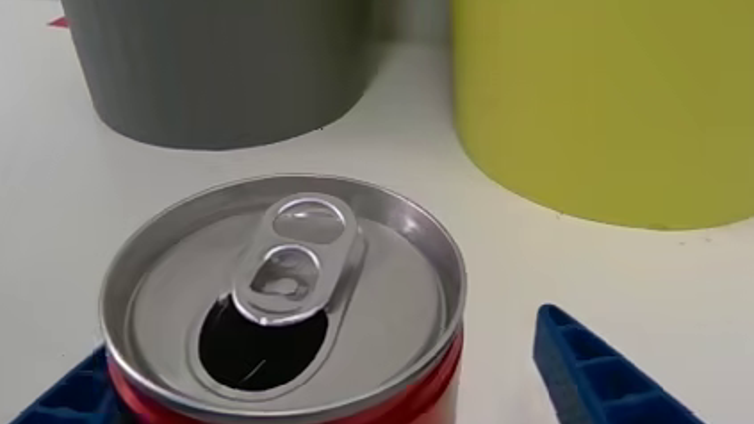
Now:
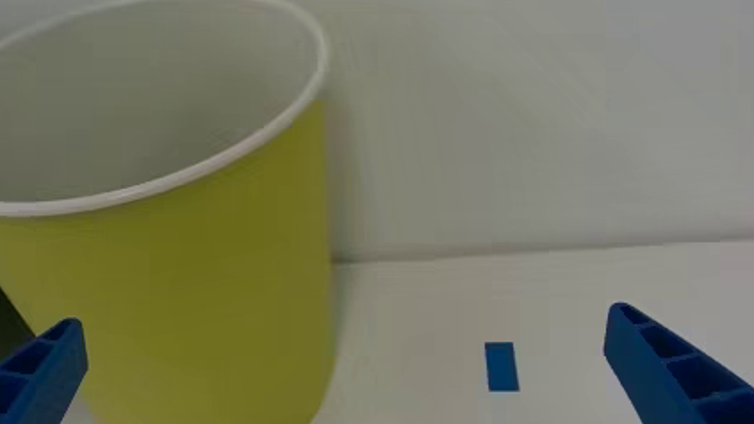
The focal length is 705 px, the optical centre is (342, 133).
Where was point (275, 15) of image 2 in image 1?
out of view
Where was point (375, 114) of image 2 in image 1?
out of view
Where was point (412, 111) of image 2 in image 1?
out of view
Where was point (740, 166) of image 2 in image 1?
out of view
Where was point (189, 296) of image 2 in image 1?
out of view
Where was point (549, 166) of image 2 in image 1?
out of view
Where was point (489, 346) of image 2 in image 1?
out of view
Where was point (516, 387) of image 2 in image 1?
out of view
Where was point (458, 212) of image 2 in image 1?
out of view
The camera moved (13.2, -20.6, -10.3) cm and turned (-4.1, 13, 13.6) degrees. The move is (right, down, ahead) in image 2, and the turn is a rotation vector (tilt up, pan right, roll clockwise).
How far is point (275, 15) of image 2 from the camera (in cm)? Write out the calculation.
Same point in image 1: out of view, so can't triangulate
Estimated depth ≈ 40.4 cm
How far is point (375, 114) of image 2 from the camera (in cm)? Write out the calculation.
Same point in image 1: out of view, so can't triangulate
Estimated depth ≈ 47.8 cm
